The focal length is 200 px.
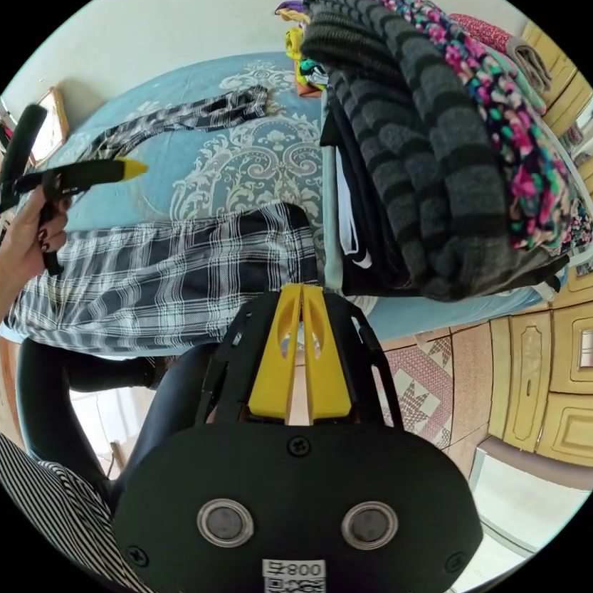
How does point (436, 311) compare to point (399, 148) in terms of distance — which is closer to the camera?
point (399, 148)

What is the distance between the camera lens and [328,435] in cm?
4.8

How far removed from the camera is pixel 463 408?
79.1 cm

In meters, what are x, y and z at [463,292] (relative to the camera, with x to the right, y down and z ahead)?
(0.070, -0.002, 0.067)

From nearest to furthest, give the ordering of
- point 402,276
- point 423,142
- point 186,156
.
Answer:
point 423,142 < point 402,276 < point 186,156

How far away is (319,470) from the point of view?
3.9 cm

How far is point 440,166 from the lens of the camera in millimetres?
68

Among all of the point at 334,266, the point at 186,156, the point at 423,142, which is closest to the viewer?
the point at 423,142

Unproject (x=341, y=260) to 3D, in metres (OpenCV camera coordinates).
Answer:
(0.053, -0.042, 0.230)

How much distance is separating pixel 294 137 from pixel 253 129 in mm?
88

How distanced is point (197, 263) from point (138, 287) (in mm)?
108

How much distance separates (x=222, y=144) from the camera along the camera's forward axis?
307mm

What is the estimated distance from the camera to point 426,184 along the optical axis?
81mm

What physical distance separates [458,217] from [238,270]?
23.1 cm

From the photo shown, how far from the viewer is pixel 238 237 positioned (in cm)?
26.1

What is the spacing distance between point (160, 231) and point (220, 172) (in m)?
0.143

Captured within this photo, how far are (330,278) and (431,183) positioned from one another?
0.171 m

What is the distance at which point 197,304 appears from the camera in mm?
236

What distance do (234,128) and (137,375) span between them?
88.6 cm

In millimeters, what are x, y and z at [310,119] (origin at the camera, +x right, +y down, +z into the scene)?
(27, -378, 327)

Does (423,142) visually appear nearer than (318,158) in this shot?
Yes

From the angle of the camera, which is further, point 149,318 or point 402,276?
point 149,318

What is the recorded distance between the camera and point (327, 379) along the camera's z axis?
0.070 meters
